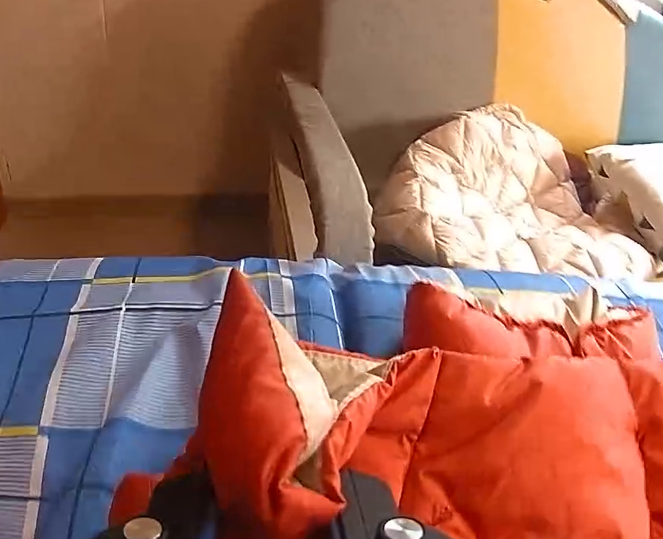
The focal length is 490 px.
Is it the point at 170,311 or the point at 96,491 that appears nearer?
the point at 96,491

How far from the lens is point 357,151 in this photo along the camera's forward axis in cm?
97.7

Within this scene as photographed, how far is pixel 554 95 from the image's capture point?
3.223 ft

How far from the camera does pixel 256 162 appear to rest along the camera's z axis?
1.384 meters

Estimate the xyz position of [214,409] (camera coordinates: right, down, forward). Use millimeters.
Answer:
(-24, 29, 96)

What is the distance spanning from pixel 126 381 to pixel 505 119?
83.1 cm

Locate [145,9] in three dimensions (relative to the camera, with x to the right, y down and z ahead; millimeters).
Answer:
(-449, -684, 1071)

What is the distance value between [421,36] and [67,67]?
3.023 feet

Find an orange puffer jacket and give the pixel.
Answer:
(544, 446)

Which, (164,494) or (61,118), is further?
(61,118)

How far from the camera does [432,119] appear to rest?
97.2cm

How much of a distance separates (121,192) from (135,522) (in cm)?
147.0

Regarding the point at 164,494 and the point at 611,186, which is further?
the point at 611,186

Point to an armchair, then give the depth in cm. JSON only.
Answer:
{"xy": [409, 25], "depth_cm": 89.2}

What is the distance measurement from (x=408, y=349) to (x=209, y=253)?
108.0 centimetres

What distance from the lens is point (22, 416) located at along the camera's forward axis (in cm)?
26.5

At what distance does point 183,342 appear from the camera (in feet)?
1.084

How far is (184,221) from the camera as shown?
1414 mm

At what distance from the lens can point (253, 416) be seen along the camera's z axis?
8.9cm
